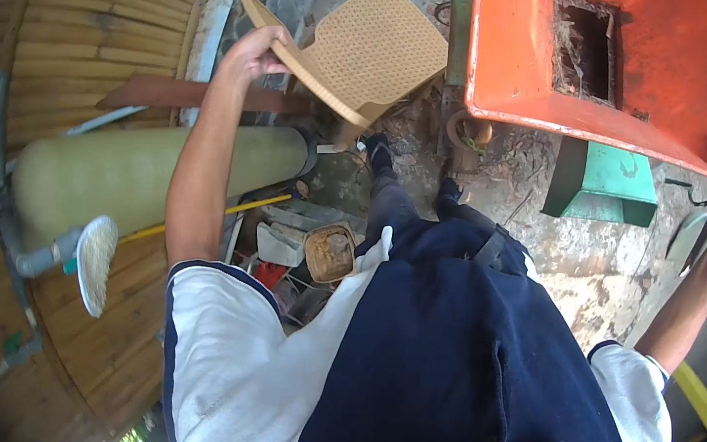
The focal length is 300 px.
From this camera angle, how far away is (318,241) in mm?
1386

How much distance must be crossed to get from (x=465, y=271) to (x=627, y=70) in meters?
0.427

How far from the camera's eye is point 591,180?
417 millimetres

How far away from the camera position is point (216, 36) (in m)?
0.787

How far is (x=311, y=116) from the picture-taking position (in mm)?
1514

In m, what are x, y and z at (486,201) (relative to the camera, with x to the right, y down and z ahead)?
(0.647, -0.093, 1.380)

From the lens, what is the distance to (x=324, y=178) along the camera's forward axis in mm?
1544

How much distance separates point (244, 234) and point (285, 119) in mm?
639

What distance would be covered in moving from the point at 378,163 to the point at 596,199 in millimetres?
962

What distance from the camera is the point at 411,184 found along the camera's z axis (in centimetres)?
143.9

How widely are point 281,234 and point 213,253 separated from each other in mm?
995

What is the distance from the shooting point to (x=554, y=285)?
4.538 feet

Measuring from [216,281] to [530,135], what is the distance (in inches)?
55.42

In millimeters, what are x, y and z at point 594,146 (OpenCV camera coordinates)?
(441, -134, 418)

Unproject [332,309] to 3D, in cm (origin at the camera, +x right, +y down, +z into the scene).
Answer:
(-3.1, 12.4, 41.5)

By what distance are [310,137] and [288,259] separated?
612 millimetres

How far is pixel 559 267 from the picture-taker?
4.470 ft

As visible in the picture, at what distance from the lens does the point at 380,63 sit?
81.6cm
